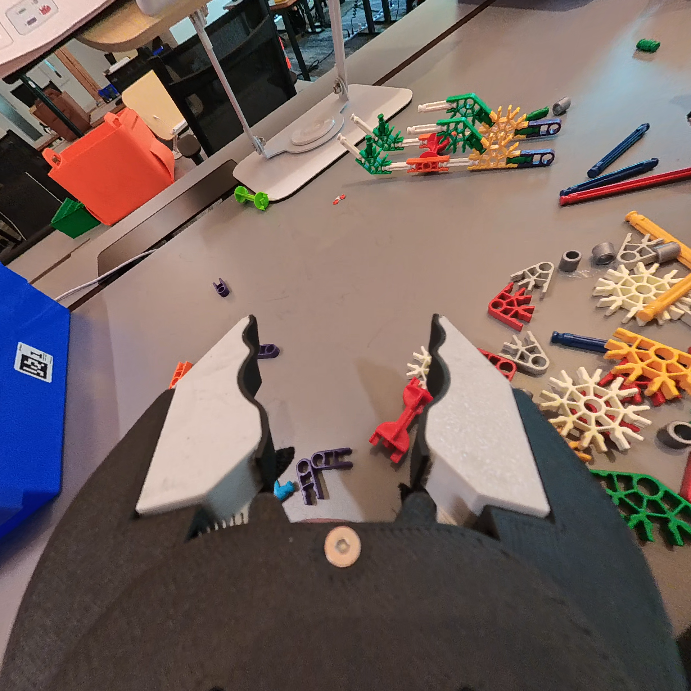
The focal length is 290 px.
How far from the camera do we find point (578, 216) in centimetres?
19.2

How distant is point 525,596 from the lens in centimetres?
4.4

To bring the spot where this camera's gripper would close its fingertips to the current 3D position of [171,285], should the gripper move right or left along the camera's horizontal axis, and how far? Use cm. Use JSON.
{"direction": "left", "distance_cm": 19.5}

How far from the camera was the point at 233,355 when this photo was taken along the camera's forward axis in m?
0.102

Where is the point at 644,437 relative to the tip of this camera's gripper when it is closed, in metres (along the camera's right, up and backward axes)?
(0.129, -0.055, 0.026)

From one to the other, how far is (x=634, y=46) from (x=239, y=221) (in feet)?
1.356

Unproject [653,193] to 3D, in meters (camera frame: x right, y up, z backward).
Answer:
(0.193, 0.095, -0.182)

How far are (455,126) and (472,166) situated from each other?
0.034m

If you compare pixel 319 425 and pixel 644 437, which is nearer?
pixel 644 437

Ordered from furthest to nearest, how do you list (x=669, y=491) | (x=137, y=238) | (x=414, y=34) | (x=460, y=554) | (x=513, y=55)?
(x=414, y=34) → (x=137, y=238) → (x=513, y=55) → (x=669, y=491) → (x=460, y=554)

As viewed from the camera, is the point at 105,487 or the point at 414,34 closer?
the point at 105,487

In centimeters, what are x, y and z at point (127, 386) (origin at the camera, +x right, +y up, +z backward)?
(-19.8, -3.7, -26.3)

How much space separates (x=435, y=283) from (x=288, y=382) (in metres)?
0.126

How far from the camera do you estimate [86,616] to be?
0.045 m

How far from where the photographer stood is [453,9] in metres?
0.452

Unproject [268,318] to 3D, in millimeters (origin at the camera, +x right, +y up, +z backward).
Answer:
(-65, 23, -245)

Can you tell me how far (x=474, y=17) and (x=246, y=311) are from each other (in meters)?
0.530

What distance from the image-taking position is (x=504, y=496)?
6.0 centimetres

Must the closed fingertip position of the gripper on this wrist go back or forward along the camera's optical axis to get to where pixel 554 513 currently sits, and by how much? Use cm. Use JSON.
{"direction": "back", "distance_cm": 9.4}

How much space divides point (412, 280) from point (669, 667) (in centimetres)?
19.6

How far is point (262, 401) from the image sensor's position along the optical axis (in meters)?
0.205

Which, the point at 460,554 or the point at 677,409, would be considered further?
the point at 677,409

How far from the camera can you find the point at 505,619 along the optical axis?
0.136ft

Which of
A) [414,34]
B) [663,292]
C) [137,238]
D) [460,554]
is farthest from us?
[414,34]

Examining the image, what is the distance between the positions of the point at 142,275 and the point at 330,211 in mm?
254

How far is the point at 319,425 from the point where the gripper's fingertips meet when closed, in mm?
74

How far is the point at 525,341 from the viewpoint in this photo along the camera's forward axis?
0.162m
